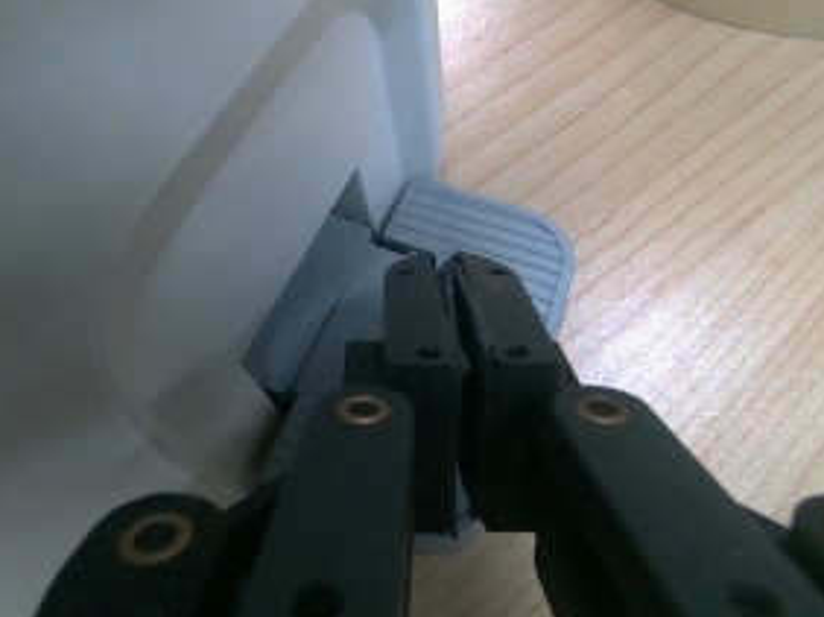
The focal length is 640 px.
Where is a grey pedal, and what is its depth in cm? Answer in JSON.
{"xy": [483, 235], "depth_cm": 11.6}
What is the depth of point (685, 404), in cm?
11.6
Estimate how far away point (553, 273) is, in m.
0.121
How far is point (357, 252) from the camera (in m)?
0.110
